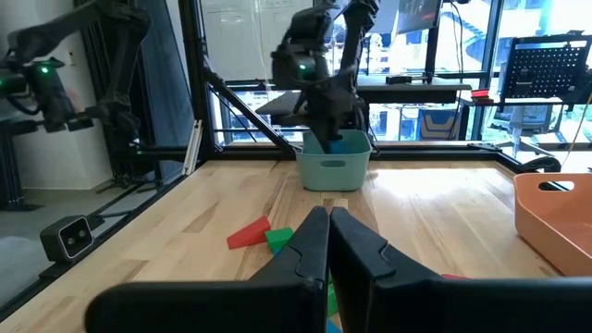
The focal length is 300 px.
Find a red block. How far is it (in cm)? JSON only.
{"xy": [250, 236], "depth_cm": 42.7}
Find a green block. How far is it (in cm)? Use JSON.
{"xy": [278, 236], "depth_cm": 40.9}
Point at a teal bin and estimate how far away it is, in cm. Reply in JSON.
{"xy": [331, 171], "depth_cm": 56.4}
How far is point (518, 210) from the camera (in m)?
0.414
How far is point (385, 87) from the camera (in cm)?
108.7
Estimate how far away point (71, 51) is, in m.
2.506
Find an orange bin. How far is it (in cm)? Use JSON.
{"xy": [553, 212], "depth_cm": 43.3}
